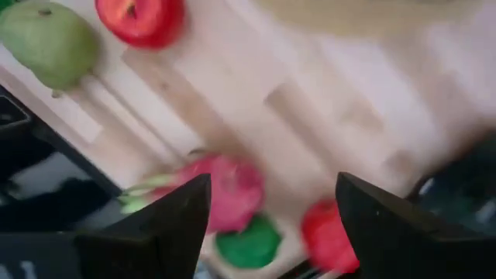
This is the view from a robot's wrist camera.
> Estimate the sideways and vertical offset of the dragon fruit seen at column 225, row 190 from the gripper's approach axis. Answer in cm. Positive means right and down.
[-3.7, 8.1]
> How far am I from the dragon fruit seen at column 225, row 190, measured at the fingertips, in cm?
15.5
